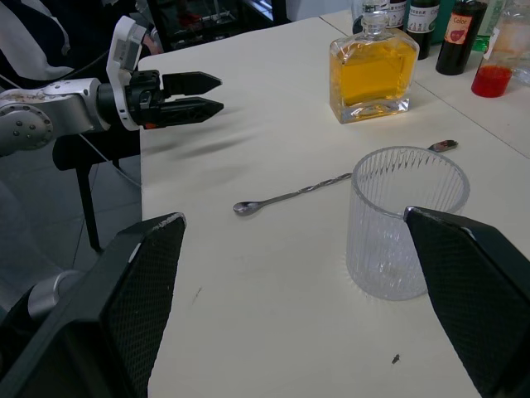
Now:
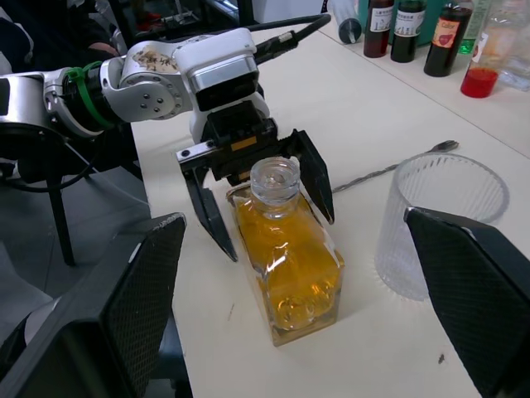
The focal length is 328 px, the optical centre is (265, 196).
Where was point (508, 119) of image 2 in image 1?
[519, 120]
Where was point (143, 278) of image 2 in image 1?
on the gripper
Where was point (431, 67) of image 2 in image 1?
[443, 65]
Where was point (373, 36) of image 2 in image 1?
hidden
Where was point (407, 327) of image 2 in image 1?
[368, 326]
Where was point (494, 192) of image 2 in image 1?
[458, 190]
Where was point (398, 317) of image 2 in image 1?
[360, 314]
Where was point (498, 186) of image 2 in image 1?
[462, 183]
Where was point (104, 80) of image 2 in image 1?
moved
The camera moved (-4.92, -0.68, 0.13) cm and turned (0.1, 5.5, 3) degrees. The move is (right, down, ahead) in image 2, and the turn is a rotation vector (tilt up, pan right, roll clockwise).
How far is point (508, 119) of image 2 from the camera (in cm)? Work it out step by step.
Match in image 1: (519, 120)
Lens distortion: small
With the camera's turn undone = (519, 120) rotated by (-0.1, -5.5, -3) degrees = (468, 114)
Parallax in x = 468 − 508 = -40 px
Pixels from centre = 468 − 265 = 203 px
Depth = (focal length × move right − pixels from centre × move ahead) ÷ parallax = (328 × (-4.92) − 203 × 0.13) ÷ (-40) = (-1613.76 − 26.39) ÷ (-40) = -1640.15 ÷ (-40) = 41.0 cm
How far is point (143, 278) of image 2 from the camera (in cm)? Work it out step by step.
Match in image 1: it moves with the camera, so can't triangulate
Depth ≈ 7.0 cm
